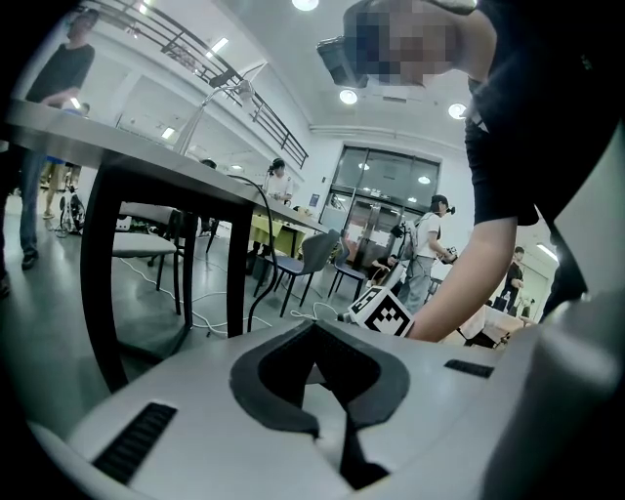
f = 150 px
please estimate depth for the spot at (x=329, y=137)
I need it in meters. Just the number. 4.79
Check whether the distance from the camera to the spot at (x=255, y=281) is below 0.72 metres. no
How much more distant than the spot at (x=241, y=149) is the spot at (x=369, y=117)? I need it in meters. Just the number. 0.59
Find the distance between the spot at (x=362, y=259) and the camera. I need it in meters. Just the number. 4.58
